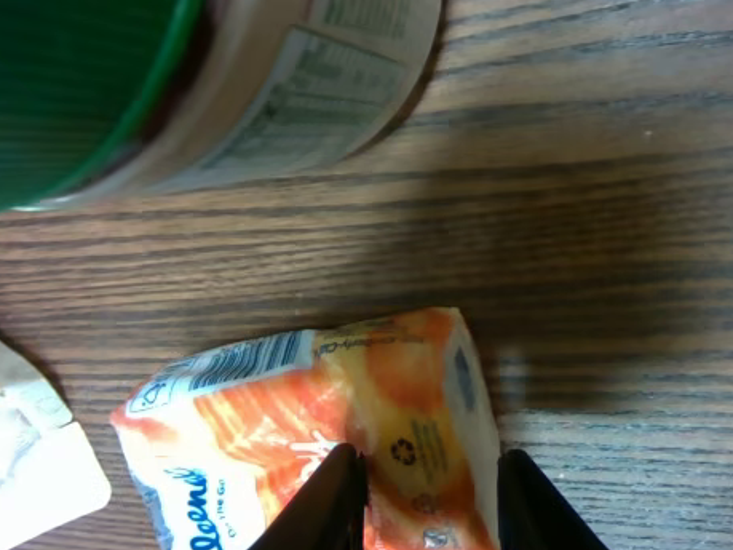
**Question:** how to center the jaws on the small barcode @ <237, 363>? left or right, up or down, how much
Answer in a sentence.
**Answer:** Getting the TCP in line with the small barcode @ <237, 363> takes 42 millimeters to the left and 13 millimeters up.

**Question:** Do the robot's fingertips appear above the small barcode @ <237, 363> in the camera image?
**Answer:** No.

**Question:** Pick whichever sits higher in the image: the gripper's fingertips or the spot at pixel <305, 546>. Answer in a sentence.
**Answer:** The gripper's fingertips are higher in the image.

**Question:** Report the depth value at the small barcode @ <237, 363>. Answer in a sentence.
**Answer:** Seen from the camera, the small barcode @ <237, 363> lies at a depth of 104 millimeters.

